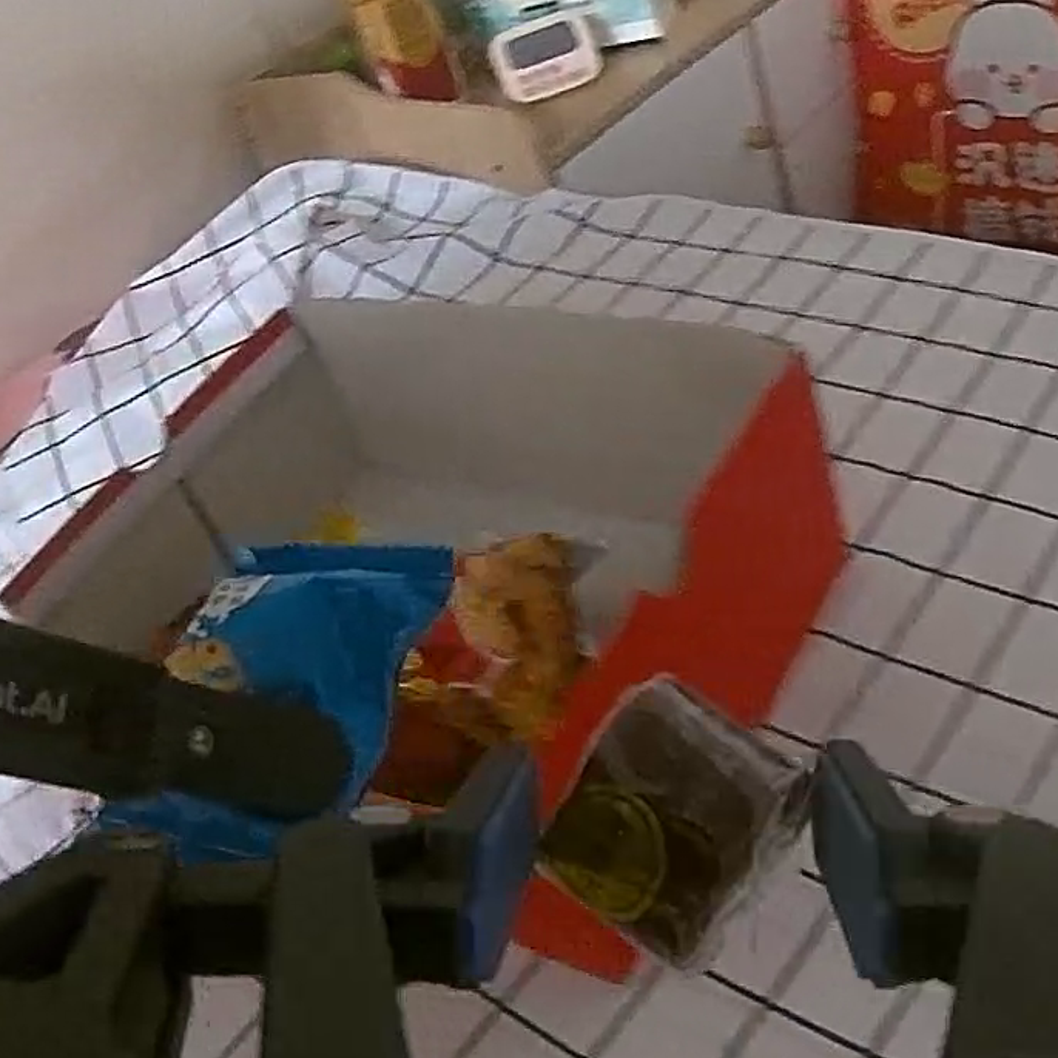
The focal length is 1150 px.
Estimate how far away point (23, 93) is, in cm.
75.0
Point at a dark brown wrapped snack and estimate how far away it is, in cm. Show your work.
Position in the image: (682, 822)
Edge pixels: (588, 755), (758, 878)
Apparent span = sqrt((758 - 588)^2 + (878 - 755)^2) = 210 px
True span ≈ 2.7 cm
Depth = focal length * true span / apparent span = 1150 * 2.7 / 210 = 14.8 cm
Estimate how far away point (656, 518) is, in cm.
50.3
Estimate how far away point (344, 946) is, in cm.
7.2
